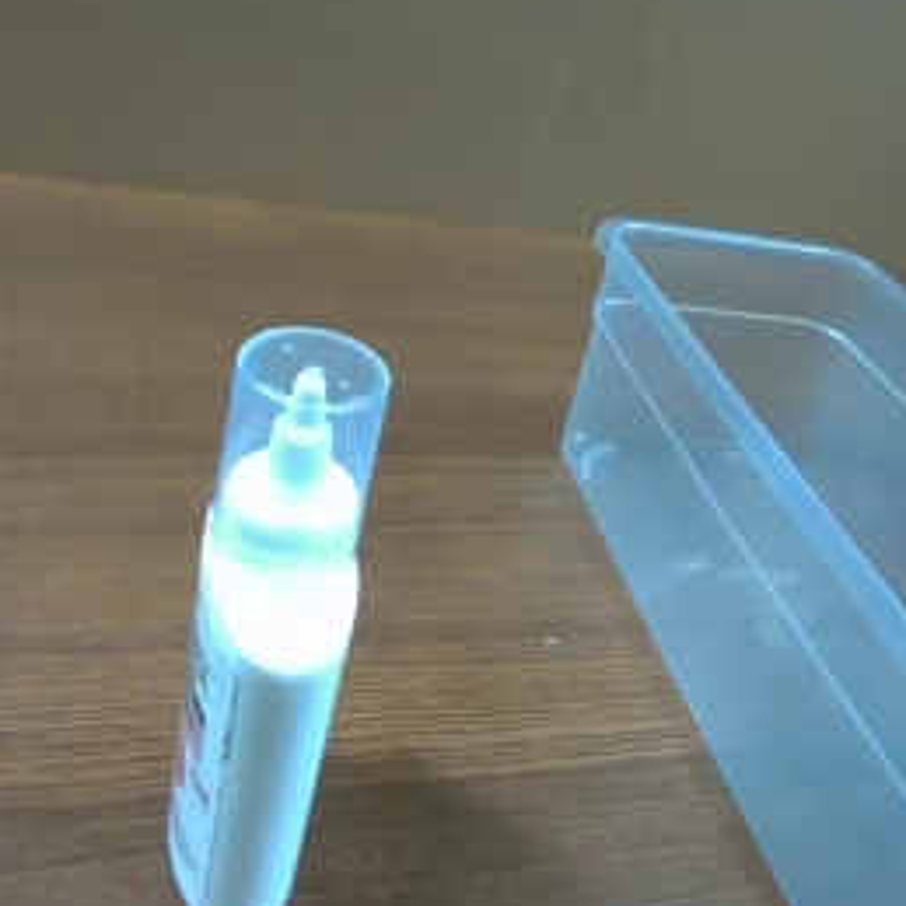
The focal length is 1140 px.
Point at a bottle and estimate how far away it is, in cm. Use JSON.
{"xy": [278, 585], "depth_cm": 21.5}
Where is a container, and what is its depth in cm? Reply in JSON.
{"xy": [844, 620], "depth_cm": 28.8}
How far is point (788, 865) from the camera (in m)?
0.31
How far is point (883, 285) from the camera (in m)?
0.47
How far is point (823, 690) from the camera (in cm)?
29.8
